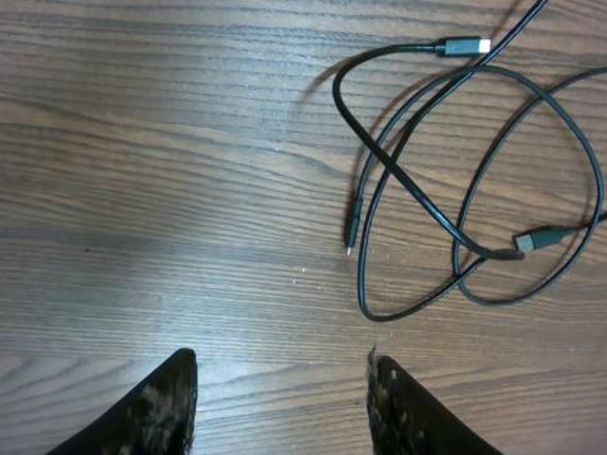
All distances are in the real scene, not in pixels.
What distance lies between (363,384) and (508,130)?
227mm

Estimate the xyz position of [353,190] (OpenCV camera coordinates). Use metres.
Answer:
(0.034, -0.026, 0.284)

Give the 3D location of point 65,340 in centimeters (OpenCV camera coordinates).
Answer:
(-15.7, 7.5, 26.4)

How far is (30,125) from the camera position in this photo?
0.725 ft

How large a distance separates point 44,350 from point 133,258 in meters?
0.09

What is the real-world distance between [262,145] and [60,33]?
124 millimetres

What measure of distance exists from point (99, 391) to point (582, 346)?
426mm

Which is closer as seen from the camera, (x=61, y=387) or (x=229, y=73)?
(x=229, y=73)

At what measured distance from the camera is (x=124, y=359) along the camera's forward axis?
0.28 m

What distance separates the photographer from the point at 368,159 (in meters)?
0.28

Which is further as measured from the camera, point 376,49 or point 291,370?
point 291,370

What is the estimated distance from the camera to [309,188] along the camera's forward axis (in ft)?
0.90

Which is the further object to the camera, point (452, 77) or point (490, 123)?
point (490, 123)

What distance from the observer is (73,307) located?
0.26 m

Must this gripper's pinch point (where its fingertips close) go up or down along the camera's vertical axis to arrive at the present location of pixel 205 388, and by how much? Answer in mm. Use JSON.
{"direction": "down", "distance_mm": 87}

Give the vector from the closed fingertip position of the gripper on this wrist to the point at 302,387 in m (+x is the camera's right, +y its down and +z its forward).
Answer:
(0.004, 0.094, 0.232)

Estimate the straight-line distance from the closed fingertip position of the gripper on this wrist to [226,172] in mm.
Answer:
182

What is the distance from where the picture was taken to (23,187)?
0.23 meters

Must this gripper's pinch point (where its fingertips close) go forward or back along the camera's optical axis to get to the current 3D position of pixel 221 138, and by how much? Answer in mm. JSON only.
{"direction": "forward", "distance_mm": 155}

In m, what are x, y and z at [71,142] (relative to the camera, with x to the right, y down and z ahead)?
(-0.133, -0.049, 0.229)

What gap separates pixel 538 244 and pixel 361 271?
152 millimetres

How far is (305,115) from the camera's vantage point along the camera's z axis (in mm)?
259

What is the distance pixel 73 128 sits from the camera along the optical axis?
0.23m

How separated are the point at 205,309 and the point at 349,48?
0.20 meters

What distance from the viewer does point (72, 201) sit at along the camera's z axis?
9.40 inches

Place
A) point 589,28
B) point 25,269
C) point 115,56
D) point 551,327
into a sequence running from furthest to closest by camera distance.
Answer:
point 551,327 > point 589,28 > point 25,269 > point 115,56

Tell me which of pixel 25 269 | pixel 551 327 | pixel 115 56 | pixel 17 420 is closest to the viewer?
pixel 115 56
